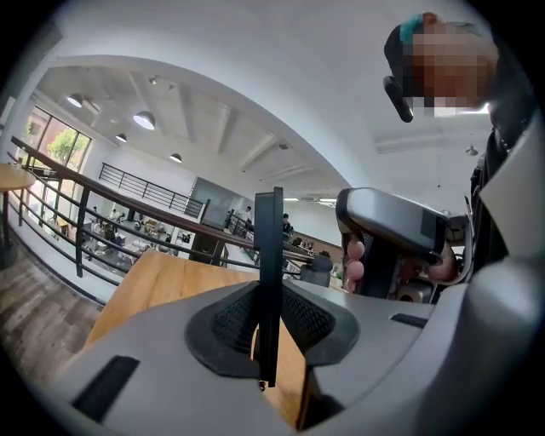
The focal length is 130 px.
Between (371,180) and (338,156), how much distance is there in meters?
1.135

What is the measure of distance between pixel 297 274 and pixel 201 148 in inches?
256.89

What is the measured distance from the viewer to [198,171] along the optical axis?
211.24 inches

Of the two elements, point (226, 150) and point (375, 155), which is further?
point (226, 150)

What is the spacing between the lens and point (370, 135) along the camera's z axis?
5.925 feet

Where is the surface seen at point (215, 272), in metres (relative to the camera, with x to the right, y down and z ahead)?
(-0.379, 0.372, 0.800)

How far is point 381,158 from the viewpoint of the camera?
207.5 centimetres

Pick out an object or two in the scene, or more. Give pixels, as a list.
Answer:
- thin black slab (269, 255)

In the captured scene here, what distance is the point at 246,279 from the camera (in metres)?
0.900

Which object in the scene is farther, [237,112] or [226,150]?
[226,150]

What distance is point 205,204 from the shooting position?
553.0 centimetres

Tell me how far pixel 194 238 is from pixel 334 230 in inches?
211.68

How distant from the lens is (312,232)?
5.945m

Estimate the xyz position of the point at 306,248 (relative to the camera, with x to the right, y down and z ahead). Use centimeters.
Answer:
(167.4, 142.7, 597.2)

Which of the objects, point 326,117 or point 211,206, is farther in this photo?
point 211,206

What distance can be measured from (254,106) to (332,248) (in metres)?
5.528

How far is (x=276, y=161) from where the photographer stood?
4387 mm

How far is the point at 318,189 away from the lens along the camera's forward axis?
4977mm
